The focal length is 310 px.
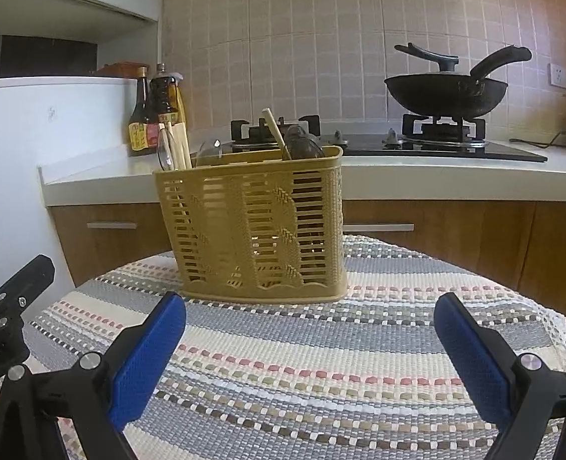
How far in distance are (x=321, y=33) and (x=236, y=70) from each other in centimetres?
31.4

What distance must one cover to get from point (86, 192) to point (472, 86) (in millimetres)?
805

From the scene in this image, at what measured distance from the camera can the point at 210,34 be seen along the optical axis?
35.83 inches

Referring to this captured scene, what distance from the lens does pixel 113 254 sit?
0.578 m

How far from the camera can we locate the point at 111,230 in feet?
1.819

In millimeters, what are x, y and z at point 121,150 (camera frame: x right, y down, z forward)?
(-505, -235, 833)

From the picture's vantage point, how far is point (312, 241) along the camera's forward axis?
0.935ft

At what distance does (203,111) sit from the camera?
1021 mm

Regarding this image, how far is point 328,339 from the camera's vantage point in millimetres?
257

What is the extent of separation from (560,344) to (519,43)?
109.5 centimetres

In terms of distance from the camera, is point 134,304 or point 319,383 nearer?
point 319,383

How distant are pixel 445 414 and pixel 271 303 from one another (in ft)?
0.660

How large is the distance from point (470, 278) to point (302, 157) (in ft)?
0.745

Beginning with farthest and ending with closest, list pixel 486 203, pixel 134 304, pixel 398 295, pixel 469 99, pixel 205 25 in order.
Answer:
pixel 205 25, pixel 469 99, pixel 486 203, pixel 134 304, pixel 398 295

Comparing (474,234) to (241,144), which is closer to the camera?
(474,234)

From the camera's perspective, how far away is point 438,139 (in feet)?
1.998

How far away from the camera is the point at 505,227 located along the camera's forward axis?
1.343ft

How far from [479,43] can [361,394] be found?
1.104 meters

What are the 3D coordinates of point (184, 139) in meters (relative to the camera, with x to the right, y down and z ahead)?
(-0.119, -0.106, 0.343)

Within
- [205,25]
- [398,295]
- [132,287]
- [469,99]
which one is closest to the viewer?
[398,295]

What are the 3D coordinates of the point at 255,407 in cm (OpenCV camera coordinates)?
(-2.2, 12.9, 19.7)

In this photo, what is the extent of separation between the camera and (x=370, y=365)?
0.724 ft

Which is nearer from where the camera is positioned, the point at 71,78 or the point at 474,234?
the point at 474,234
